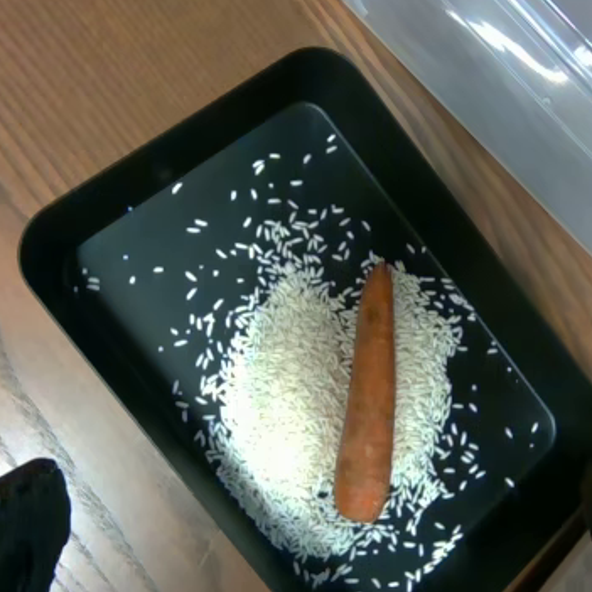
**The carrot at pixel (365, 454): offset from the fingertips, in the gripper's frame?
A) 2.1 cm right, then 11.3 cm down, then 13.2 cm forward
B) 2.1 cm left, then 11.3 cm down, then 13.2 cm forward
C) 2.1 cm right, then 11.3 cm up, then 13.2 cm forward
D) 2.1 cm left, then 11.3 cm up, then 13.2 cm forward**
A

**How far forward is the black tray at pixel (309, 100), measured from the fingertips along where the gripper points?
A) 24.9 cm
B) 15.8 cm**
A

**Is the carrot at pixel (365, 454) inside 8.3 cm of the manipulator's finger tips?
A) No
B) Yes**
A

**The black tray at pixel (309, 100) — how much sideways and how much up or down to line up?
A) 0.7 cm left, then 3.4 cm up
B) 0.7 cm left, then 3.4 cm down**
A

